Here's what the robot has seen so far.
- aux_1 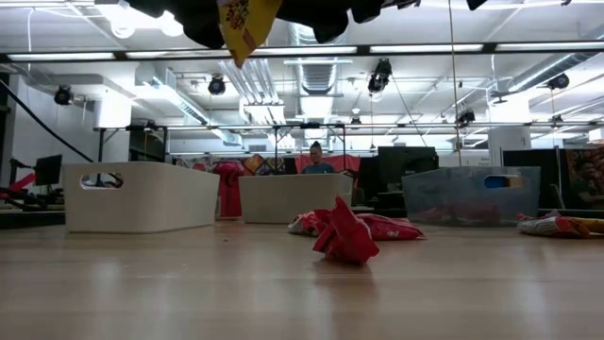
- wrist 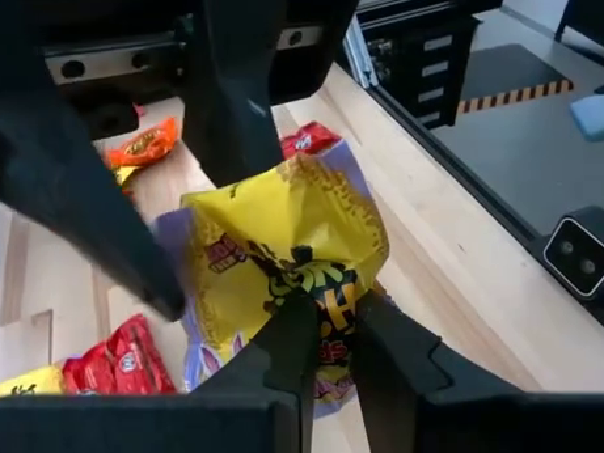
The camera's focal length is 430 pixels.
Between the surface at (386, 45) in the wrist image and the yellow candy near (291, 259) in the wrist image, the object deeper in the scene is the surface at (386, 45) in the wrist image.
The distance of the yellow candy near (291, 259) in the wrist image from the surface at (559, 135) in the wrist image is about 1.963 metres.
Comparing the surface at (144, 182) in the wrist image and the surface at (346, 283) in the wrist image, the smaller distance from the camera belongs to the surface at (346, 283) in the wrist image.
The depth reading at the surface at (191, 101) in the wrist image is 0.140 metres.
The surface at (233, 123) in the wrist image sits 0.114 metres from the camera.
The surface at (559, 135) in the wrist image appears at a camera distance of 1.719 metres.
